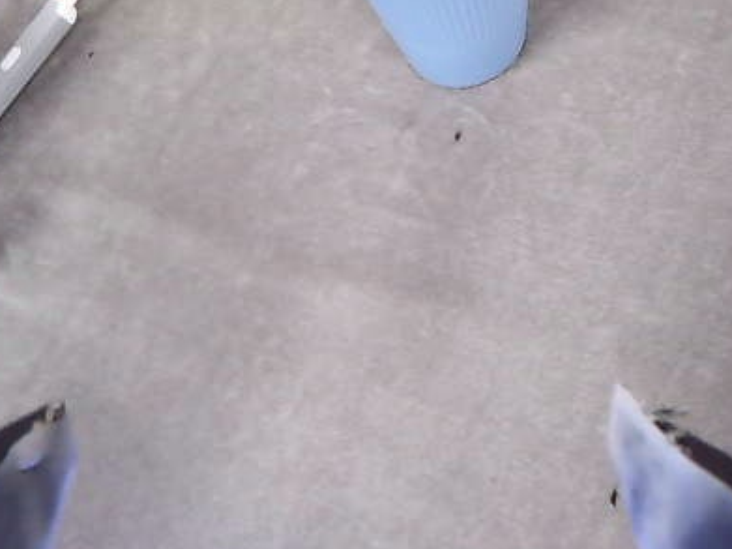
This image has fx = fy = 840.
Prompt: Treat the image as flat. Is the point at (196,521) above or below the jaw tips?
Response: below

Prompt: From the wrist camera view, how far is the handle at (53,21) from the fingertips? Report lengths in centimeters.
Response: 39.5

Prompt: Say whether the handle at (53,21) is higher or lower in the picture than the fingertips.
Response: higher

